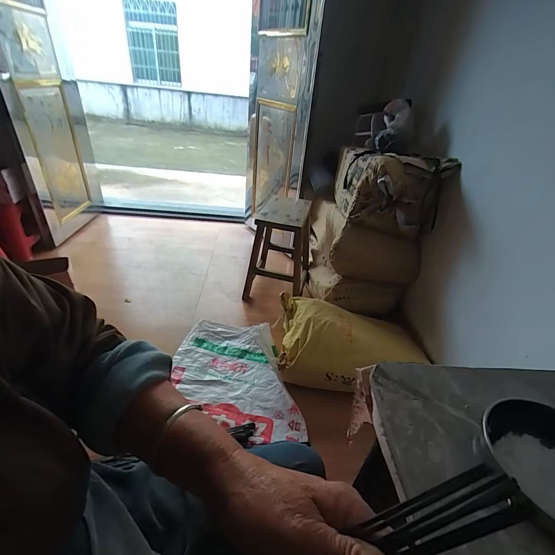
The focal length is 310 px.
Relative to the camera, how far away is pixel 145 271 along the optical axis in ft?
6.662

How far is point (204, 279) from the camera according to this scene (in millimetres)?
1996

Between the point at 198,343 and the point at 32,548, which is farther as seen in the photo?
the point at 198,343

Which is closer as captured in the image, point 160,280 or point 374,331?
point 374,331

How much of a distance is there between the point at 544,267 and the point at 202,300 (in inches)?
68.74

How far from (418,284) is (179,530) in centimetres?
142.6

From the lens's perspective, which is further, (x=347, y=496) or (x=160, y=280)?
(x=160, y=280)

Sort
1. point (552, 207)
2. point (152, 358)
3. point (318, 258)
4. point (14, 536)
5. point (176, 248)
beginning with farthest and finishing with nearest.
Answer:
point (176, 248) → point (318, 258) → point (552, 207) → point (152, 358) → point (14, 536)

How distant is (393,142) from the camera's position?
1444 mm

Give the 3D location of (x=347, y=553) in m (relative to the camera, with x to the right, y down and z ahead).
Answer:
(0.036, 0.144, 0.160)

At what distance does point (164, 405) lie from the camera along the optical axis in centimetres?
24.8

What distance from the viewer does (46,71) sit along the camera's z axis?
1862 mm

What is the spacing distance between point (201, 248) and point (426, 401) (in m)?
2.182

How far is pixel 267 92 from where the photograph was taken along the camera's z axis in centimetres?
200.3

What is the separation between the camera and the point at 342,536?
0.169 m

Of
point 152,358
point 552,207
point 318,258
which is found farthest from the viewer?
point 318,258

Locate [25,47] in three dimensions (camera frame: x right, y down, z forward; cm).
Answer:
(-139.6, -127.1, 169.7)

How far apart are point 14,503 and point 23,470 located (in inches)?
0.64

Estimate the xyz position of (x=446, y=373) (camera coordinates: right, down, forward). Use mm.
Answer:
(229, 129, 421)

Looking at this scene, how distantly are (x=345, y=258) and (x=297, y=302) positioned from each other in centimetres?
32.6

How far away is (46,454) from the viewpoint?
7.58 inches

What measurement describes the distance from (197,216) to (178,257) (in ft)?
2.415

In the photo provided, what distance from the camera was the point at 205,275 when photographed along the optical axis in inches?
79.80
